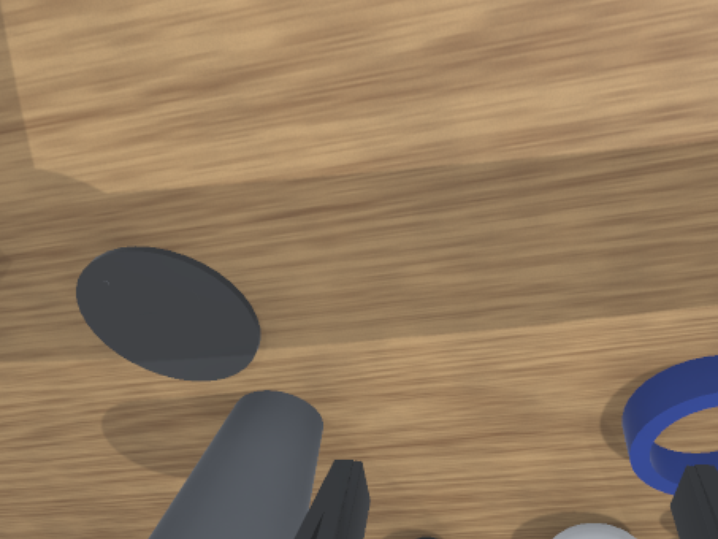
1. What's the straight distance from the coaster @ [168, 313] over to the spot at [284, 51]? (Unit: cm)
Just about 15 centimetres.
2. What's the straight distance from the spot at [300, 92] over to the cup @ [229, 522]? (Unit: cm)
Just about 19 centimetres.
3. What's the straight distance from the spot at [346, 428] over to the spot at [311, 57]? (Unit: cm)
Just about 22 centimetres.
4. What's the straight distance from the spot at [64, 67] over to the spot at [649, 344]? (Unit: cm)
Just about 28 centimetres.
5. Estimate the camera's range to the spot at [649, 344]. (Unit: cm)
25 centimetres.
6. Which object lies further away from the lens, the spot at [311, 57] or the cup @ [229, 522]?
The cup @ [229, 522], it's more distant.
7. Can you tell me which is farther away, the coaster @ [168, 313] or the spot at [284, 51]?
The coaster @ [168, 313] lies farther out.
